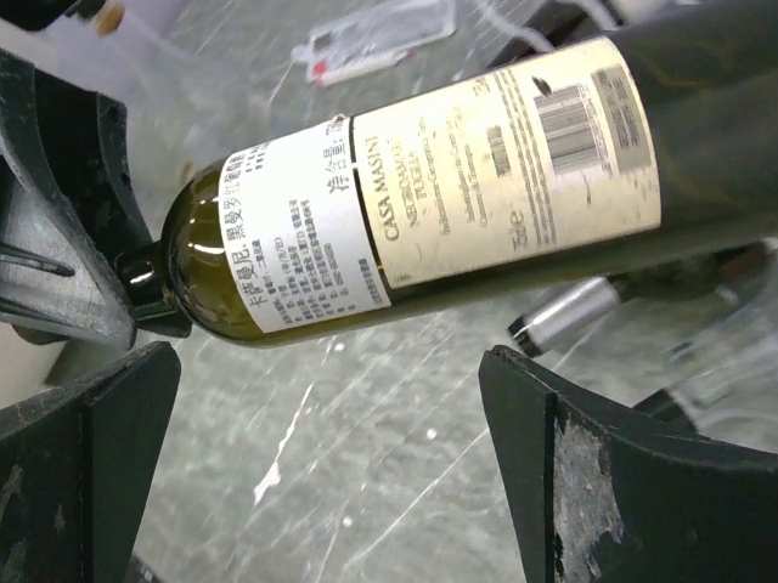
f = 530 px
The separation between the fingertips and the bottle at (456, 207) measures 0.06 meters.
